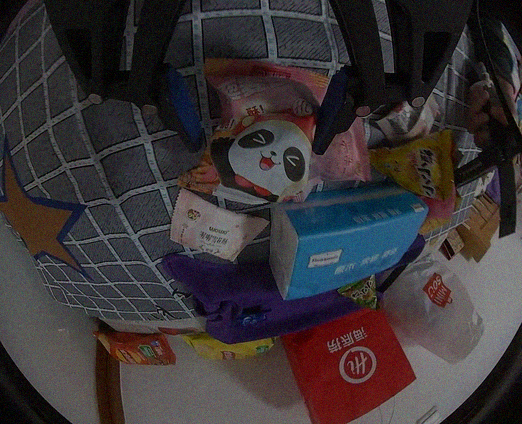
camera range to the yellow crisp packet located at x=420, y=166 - 12.1 cm
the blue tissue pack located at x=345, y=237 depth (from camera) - 13.1 cm
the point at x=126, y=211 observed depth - 14.0 cm
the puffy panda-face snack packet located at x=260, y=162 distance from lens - 9.0 cm
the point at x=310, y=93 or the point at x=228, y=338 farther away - the point at x=228, y=338
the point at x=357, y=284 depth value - 29.6 cm
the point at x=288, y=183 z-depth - 9.4 cm
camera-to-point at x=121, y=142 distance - 10.8 cm
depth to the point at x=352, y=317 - 34.6 cm
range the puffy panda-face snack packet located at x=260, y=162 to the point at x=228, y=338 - 32.4 cm
